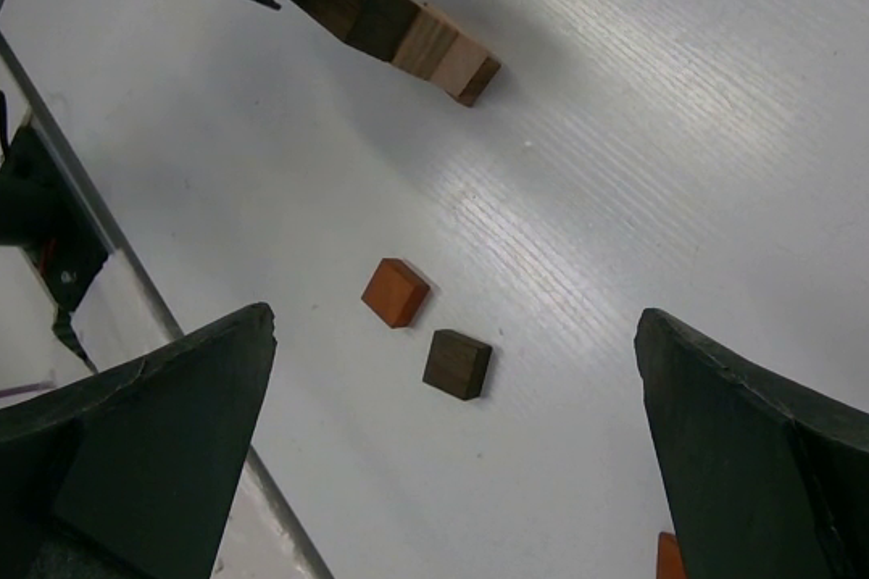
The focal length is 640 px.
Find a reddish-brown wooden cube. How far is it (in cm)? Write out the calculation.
Pixel: (395, 292)
Edge pixels: (381, 317), (410, 267)
Apparent size = sqrt((410 - 381)^2 + (317 - 267)^2) = 58 px
Physical size ≈ 3.3 cm
Depth = focal length * physical size / apparent size = 640 * 3.3 / 58 = 36.4 cm
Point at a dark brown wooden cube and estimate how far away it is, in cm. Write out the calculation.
Pixel: (457, 362)
Edge pixels: (450, 394), (464, 335)
Apparent size = sqrt((464 - 450)^2 + (394 - 335)^2) = 61 px
Physical size ≈ 3.3 cm
Depth = focal length * physical size / apparent size = 640 * 3.3 / 61 = 34.6 cm
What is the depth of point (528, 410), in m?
0.328
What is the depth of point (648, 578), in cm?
29.3
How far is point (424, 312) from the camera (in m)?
0.365
